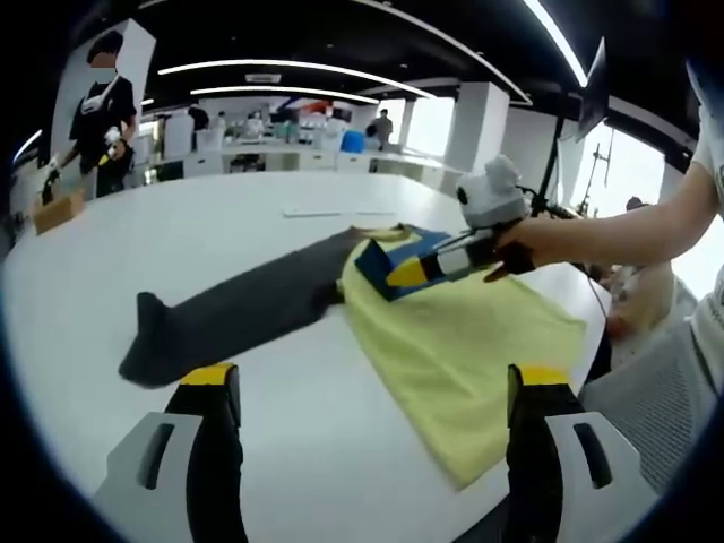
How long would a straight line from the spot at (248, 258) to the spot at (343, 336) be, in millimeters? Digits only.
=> 201
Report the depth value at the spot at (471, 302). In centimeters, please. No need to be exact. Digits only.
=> 33
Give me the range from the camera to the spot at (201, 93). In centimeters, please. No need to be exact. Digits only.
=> 382
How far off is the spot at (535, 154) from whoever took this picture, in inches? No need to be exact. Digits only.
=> 145
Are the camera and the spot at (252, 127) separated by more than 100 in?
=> yes
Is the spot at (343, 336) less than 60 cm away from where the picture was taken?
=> yes
